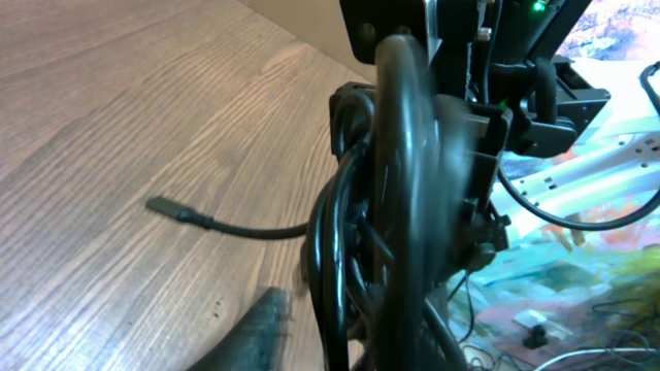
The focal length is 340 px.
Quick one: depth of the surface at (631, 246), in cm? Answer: About 109.3 cm.
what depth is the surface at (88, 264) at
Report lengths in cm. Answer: About 32.1 cm.
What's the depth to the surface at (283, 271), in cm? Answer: About 41.7 cm.
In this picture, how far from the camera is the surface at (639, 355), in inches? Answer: About 48.6 in.
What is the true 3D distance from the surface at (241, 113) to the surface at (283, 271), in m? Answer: About 0.293 m.
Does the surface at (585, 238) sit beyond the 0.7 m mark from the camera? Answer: Yes.
